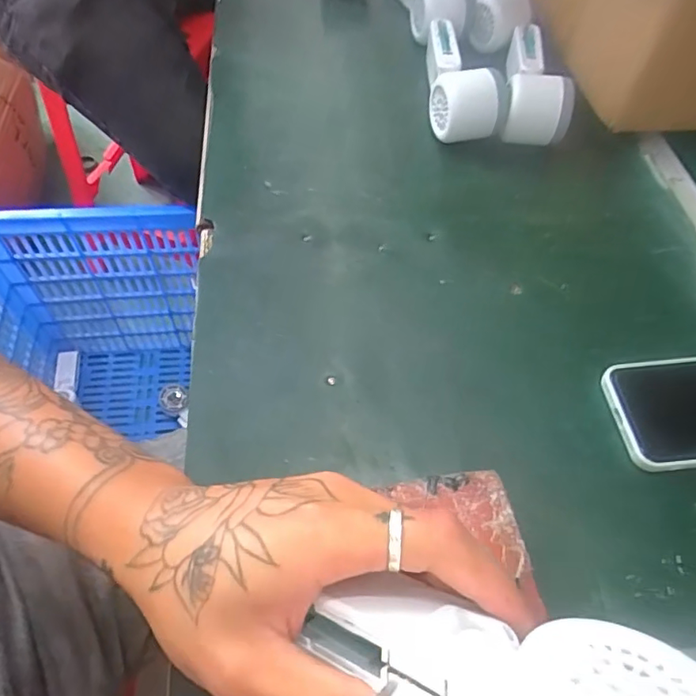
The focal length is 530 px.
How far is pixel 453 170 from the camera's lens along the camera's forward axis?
0.484m

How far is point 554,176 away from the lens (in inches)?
19.14

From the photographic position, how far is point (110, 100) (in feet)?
2.556

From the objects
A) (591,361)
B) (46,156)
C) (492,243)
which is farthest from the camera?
(46,156)

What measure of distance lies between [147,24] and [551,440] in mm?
820

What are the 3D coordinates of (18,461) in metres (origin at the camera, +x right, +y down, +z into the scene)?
(-0.151, 0.052, 0.245)

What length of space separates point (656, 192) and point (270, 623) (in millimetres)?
476

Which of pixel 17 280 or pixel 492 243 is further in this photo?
pixel 17 280

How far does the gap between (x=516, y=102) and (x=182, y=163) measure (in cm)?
51.1

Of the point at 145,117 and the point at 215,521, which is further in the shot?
the point at 145,117

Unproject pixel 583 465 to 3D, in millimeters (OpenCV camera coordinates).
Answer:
(147, 74, 334)

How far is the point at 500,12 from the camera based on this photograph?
559 mm

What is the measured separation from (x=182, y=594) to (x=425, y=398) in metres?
0.202

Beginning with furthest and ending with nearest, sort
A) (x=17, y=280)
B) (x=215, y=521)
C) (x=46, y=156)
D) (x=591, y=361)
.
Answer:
(x=46, y=156)
(x=17, y=280)
(x=591, y=361)
(x=215, y=521)

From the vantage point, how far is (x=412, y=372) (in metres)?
0.361

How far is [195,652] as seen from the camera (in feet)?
0.616

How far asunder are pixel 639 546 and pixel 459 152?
36.2 cm

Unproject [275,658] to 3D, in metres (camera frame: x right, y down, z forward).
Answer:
(-0.025, 0.106, 0.182)

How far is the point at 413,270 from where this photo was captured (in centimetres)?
40.7

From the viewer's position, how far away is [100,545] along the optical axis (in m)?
0.222

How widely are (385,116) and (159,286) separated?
66.5 cm

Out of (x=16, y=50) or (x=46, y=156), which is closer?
(x=16, y=50)

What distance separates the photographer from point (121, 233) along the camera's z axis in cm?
91.9
